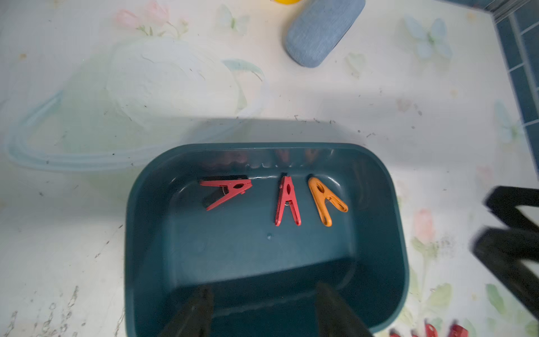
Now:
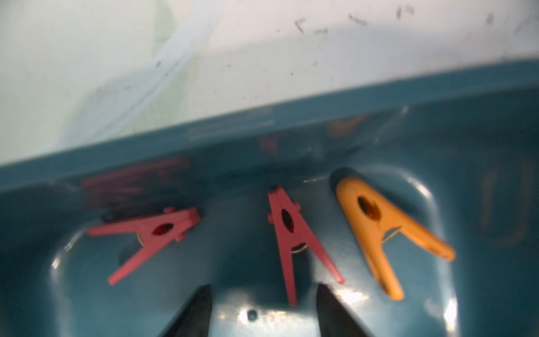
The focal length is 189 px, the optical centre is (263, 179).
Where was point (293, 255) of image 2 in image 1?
[285, 206]
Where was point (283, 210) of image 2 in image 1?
[288, 184]
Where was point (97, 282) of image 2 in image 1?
[194, 212]
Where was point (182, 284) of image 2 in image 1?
[238, 216]
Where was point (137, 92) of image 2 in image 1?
[226, 126]
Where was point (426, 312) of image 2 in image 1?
[339, 233]
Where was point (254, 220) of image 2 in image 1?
[273, 190]
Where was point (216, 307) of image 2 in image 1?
[253, 229]
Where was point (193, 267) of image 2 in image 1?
[244, 208]
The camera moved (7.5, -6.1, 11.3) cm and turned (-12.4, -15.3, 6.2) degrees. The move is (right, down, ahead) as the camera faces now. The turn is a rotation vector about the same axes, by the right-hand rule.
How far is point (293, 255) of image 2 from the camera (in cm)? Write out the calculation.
Match in image 1: (285, 206)
Lens distortion: small
Without the rotation = (285, 206) rotated by (12.4, 15.3, -6.2) degrees = (340, 160)
Parallax in y = 160 - 255 = -95 px
Pixels from centre = 160 - 179 = -19 px
Depth = (focal length * move down - pixels from centre * move ahead) / parallax = (189 * (-6.1) - (-19) * 11.3) / (-95) = (-1152.9 - (-214.7)) / (-95) = -938.2 / (-95) = 9.9 cm
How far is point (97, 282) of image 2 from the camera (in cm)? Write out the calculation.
Match in image 1: (194, 212)
Lens distortion: small, but non-square pixels can throw off triangulation
Estimated depth ~ 10.4 cm
